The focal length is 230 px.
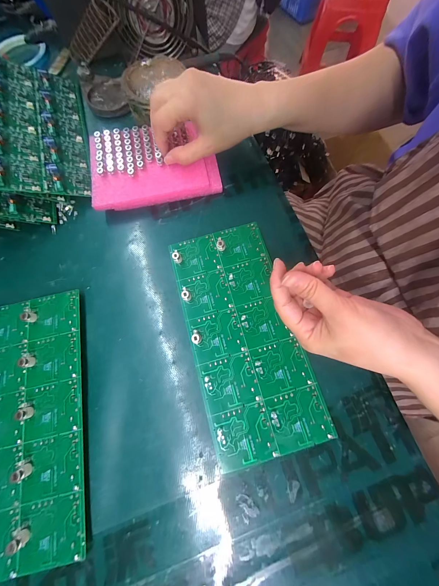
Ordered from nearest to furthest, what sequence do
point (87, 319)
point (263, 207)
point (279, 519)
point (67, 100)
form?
1. point (279, 519)
2. point (87, 319)
3. point (263, 207)
4. point (67, 100)

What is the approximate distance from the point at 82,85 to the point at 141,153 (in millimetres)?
184

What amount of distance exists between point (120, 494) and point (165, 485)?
40 millimetres

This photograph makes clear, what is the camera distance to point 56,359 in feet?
0.771

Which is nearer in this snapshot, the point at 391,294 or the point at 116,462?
the point at 116,462

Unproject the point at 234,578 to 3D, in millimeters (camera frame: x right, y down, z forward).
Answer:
(12, 222, 194)

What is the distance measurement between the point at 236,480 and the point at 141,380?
123 millimetres

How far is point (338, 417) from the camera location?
0.718 feet

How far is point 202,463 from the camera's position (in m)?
0.215

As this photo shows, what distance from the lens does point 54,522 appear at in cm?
20.2

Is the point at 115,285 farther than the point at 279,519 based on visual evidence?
Yes

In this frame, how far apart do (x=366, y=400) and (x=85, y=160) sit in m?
0.437

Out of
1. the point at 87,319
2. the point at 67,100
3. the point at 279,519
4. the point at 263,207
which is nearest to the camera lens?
the point at 279,519

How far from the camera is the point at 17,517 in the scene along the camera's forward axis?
0.203 m

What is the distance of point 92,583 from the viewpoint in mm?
198

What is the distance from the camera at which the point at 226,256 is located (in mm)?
257

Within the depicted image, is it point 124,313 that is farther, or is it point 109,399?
point 124,313

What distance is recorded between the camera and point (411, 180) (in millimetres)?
199

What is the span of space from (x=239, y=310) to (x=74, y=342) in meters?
0.173

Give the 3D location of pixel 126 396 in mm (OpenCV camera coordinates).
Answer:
(-91, 99, 231)

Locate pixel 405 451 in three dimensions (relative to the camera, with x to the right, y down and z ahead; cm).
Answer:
(16.5, 13.8, 20.9)

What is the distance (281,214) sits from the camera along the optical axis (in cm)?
28.0

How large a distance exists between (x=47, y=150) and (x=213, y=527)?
44.1 cm
